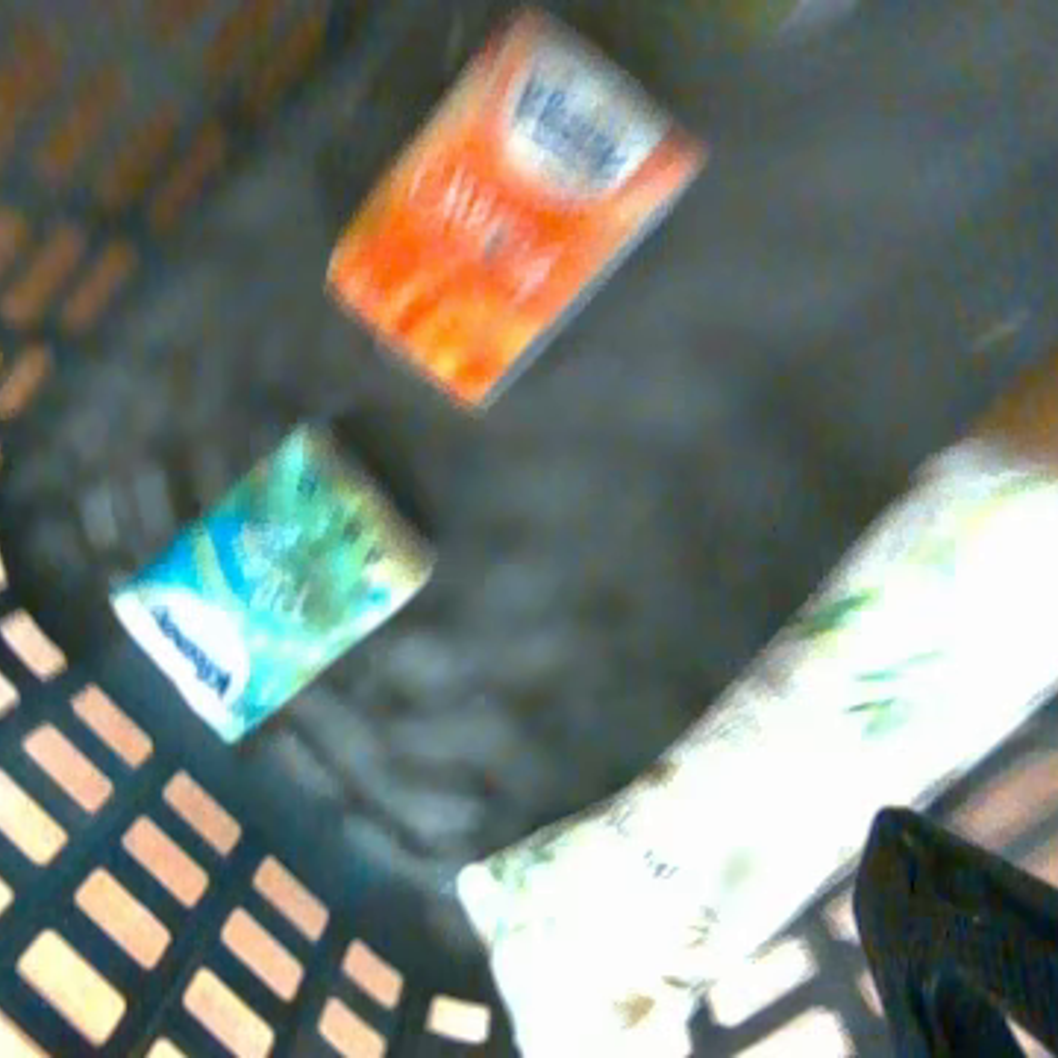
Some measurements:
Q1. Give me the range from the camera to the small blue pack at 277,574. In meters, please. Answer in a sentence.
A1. The small blue pack at 277,574 lies at roughly 0.244 m from the camera.

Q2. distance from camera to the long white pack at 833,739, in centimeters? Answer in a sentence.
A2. Seen from the camera, the long white pack at 833,739 lies at a depth of 20.9 cm.

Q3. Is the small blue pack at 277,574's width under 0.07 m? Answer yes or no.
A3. yes

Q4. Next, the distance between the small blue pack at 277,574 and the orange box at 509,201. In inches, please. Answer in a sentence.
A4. Taking depth into account, the small blue pack at 277,574 and the orange box at 509,201 are 4.2 in apart.

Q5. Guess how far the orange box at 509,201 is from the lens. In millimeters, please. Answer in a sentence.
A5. The estimated depth of the orange box at 509,201 from the camera is 219 mm.

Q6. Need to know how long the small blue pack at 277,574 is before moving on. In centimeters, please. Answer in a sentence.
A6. The longest side of the small blue pack at 277,574 is approximately 7.7 cm.

